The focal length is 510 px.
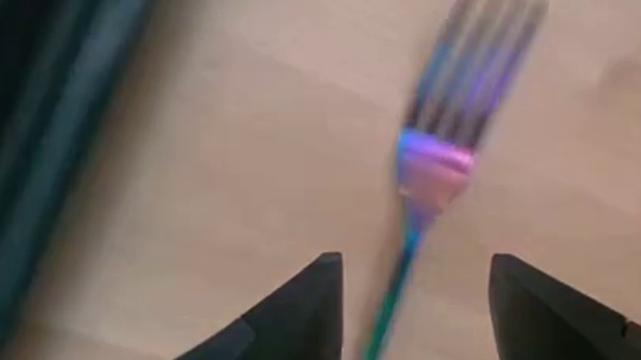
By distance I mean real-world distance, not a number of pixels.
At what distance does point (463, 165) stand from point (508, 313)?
7.0 centimetres

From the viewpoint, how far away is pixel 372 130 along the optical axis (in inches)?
5.99

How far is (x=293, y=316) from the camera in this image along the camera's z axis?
0.07 m

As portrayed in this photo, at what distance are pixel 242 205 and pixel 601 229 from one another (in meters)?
0.11

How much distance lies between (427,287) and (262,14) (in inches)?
3.74

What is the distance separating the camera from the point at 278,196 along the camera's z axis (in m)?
0.15

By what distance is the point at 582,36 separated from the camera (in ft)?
0.51

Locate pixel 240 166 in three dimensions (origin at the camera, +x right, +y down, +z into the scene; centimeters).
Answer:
(-2.3, -0.4, 15.0)

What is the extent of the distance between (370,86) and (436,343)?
8.2 cm

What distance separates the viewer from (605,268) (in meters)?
0.15

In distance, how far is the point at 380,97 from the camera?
0.499 ft

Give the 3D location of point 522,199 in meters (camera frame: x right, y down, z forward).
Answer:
(0.064, 0.006, 0.153)

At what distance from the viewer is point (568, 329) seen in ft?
0.22

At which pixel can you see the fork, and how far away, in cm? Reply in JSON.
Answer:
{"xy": [444, 154], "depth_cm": 15.2}

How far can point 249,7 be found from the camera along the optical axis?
0.15m
